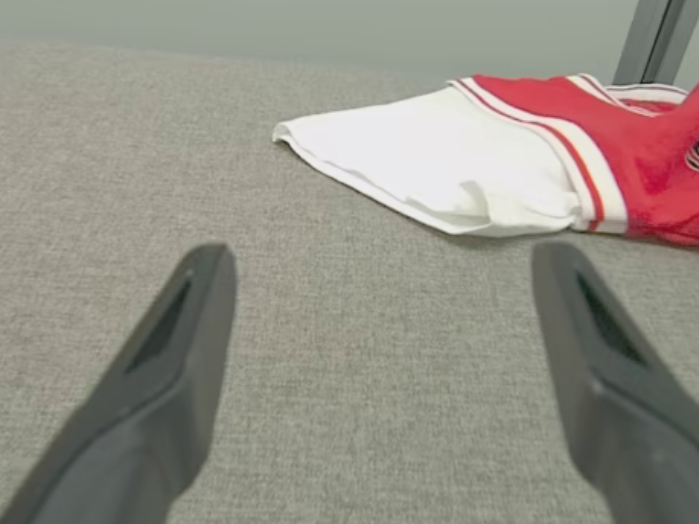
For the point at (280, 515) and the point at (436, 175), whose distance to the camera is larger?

point at (436, 175)

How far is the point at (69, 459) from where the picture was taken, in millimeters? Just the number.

74

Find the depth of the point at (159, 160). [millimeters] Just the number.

313

